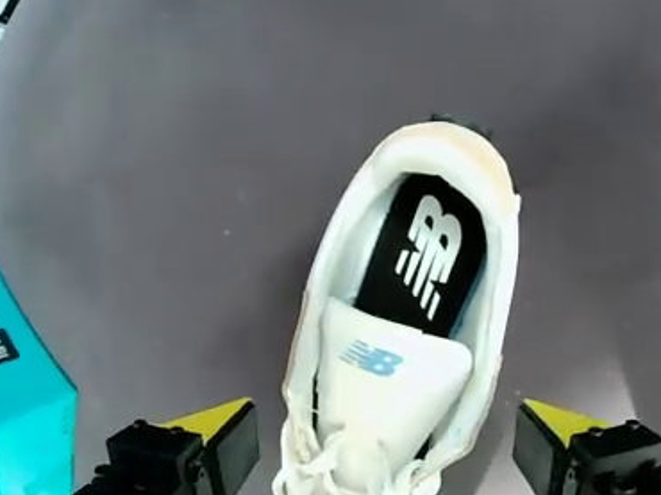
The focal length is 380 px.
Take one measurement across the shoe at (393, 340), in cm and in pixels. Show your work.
Actual size ≈ 8.9 cm
Opposite edges: (299, 320), (500, 364)
Size in pixels = √((500 - 299)² + (364 - 320)²) = 206 px
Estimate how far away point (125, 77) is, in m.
0.27
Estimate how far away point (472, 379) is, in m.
0.15
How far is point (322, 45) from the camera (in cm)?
24.1
